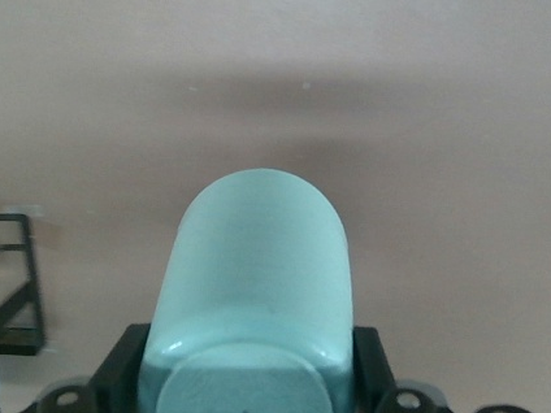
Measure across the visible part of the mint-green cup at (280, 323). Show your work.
Actual size ≈ 5.5 cm
Edge pixels: (152, 323), (352, 323)
Size in pixels = 352 - 152 = 200 px
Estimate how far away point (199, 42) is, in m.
0.384
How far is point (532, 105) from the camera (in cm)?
39.4
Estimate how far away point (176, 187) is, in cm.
41.4
